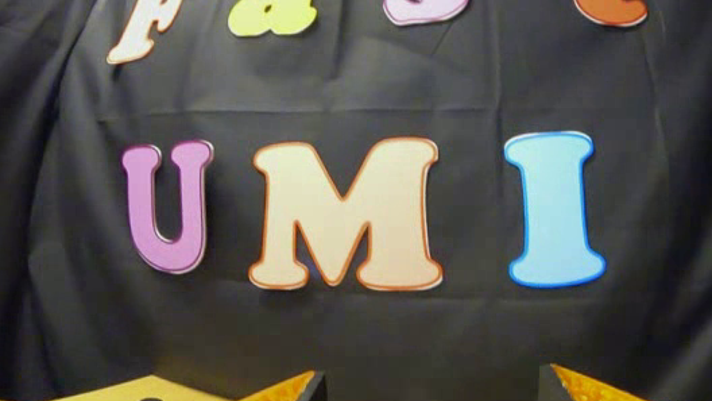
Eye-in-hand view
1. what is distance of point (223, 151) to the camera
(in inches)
About 34.6 inches
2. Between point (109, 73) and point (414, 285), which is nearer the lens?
Point (414, 285)
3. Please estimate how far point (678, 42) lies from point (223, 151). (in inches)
About 39.4 inches
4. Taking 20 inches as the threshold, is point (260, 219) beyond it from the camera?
Yes
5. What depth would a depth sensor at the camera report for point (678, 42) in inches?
About 25.7 inches
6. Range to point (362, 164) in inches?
About 32.1 inches
